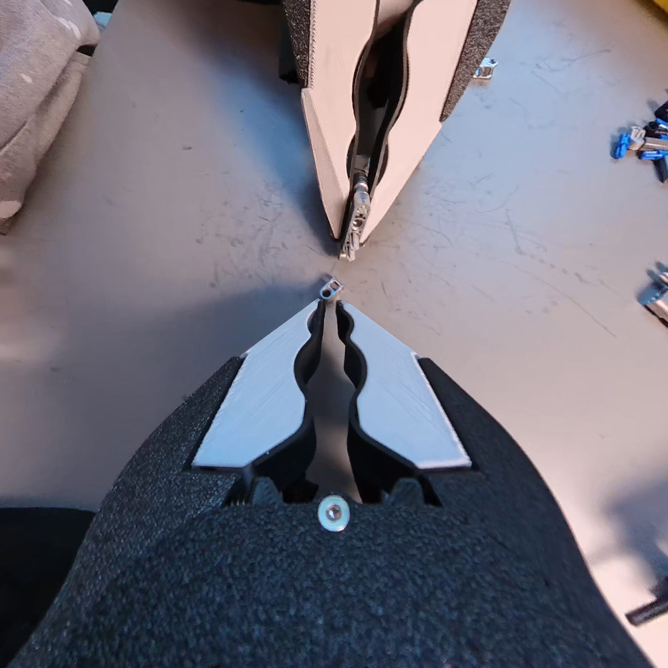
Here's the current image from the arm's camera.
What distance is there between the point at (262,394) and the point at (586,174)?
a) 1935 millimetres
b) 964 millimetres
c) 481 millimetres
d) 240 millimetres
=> d) 240 millimetres
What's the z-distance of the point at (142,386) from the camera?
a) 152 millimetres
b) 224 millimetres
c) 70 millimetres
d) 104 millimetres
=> a) 152 millimetres
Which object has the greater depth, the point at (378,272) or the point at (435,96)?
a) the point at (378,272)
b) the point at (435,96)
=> a) the point at (378,272)
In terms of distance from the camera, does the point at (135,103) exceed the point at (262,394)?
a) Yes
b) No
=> a) Yes
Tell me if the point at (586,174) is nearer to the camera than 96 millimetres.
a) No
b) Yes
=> a) No
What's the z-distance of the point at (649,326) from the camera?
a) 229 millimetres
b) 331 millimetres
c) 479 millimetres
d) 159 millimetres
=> d) 159 millimetres
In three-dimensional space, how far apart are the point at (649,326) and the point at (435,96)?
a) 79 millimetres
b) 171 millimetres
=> b) 171 millimetres
